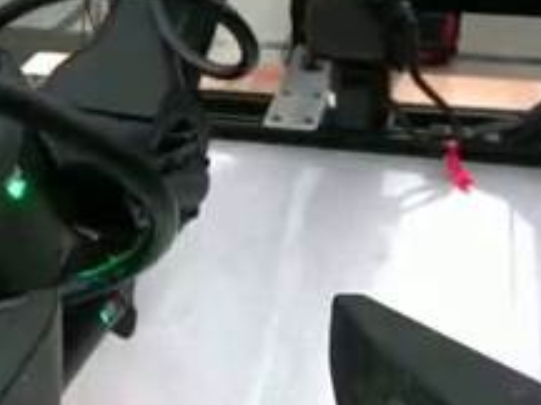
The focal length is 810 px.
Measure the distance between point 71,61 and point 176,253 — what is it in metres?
0.305

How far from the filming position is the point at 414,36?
0.723 m

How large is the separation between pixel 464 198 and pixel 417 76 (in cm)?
12.2

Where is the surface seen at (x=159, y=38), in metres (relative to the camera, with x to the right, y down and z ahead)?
(-0.049, -0.070, 0.345)

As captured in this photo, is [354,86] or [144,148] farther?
[354,86]

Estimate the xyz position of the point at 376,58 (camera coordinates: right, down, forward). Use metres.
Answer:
(0.086, -0.122, 0.708)

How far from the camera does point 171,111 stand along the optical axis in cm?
33.0

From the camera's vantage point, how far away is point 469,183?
72.0cm

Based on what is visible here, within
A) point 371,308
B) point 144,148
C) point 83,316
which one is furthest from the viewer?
point 144,148

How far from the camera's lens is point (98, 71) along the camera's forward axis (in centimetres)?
33.9

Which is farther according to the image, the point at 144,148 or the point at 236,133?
the point at 236,133

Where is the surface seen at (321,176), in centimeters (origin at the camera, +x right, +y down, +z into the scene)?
(4.1, -2.3, 72.7)

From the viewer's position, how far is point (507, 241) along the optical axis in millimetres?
654

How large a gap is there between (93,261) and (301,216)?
1.293 ft

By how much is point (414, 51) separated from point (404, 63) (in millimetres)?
15

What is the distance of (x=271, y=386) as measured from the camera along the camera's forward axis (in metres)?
0.521

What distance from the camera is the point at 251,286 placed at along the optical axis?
60.4 cm

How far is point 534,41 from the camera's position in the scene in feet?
8.256

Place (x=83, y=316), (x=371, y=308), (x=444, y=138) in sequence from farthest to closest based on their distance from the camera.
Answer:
1. (x=444, y=138)
2. (x=83, y=316)
3. (x=371, y=308)

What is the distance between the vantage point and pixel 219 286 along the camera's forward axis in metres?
0.603

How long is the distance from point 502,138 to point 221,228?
0.261m

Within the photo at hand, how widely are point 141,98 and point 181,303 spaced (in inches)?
11.14
